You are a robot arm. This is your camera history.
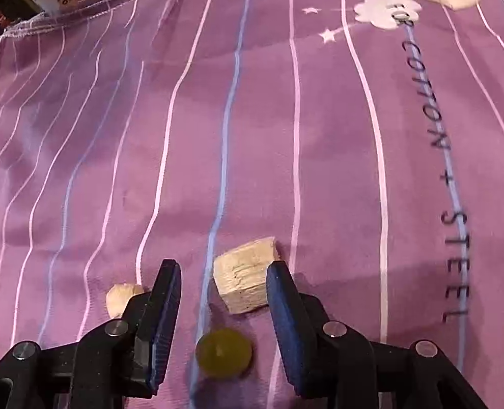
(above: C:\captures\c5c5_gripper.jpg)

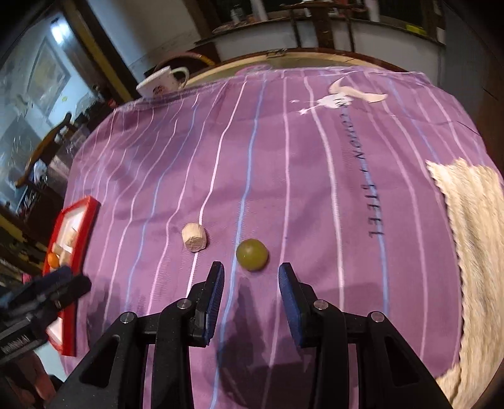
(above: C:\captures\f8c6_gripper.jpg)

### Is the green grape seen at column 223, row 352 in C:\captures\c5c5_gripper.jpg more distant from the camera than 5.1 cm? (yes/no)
yes

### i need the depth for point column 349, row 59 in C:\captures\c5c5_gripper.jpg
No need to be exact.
~18 cm

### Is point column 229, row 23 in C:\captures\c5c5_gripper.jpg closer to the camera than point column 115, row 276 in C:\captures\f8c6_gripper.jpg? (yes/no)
no

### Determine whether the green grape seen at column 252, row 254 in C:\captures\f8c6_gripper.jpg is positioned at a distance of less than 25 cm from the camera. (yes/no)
yes

